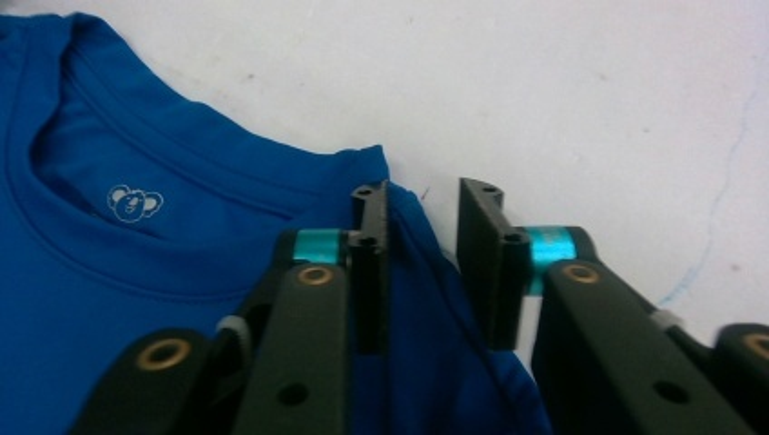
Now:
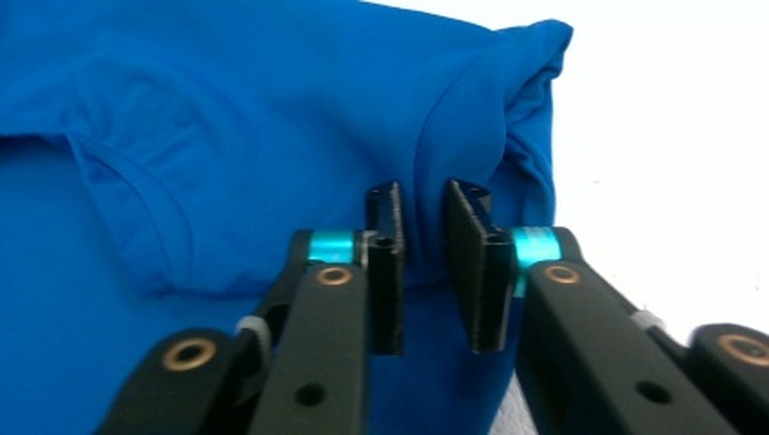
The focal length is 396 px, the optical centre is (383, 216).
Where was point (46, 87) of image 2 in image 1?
out of view
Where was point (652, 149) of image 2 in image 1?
out of view
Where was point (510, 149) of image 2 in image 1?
out of view
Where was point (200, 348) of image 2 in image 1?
on the gripper
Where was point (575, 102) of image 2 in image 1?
out of view
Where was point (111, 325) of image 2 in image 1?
out of view
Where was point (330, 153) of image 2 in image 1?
out of view
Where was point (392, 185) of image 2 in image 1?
moved
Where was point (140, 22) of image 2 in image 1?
out of view
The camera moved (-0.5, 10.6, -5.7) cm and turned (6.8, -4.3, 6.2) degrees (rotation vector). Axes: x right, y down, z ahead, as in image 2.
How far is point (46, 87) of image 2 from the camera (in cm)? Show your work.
Same point in image 1: out of view, so can't triangulate
Estimated depth: about 17.8 cm
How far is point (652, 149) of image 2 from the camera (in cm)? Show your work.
Same point in image 1: out of view, so can't triangulate
Estimated depth: about 12.2 cm
